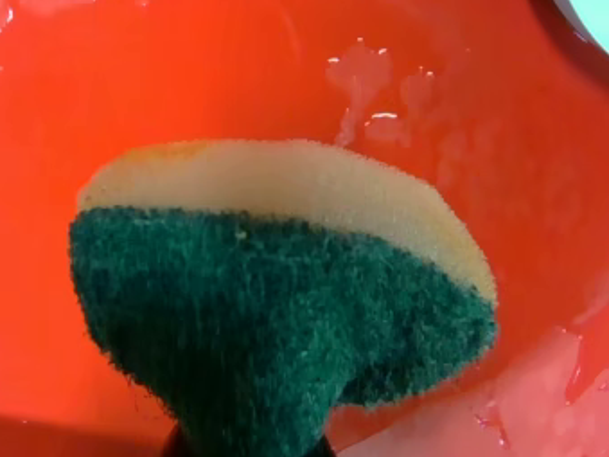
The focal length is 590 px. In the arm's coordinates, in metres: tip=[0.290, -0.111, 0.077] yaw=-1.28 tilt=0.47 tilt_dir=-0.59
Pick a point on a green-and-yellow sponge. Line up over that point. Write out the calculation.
Green-and-yellow sponge: pixel (277, 294)
Going straight down, the gripper lands at: (139, 280)
Gap right in the image ≈ -0.005 m, after correcting for the viewing angle (in raw pixels, the point is right of the landing spot)
Gap up in the image ≈ 0.028 m, after correcting for the viewing angle (in raw pixels, the point is below the landing spot)
Image right, in the arm's axes = (cos(yaw), sin(yaw)) = (cos(-1.28), sin(-1.28)) = (0.287, -0.958)
Image up, in the arm's axes = (-sin(yaw), cos(yaw)) = (0.958, 0.287)
Move = gap right × image right + gap up × image up = -0.005 × (0.287, -0.958) + 0.028 × (0.958, 0.287) = (0.025, 0.013) m
Goal = tip + move = (0.290, -0.111) + (0.025, 0.013) = (0.315, -0.098) m
Distance to move = √(0.025² + 0.013²) = 0.028 m
Already lined up (within 0.02 m)? 0.028 ≥ 0.02, so no
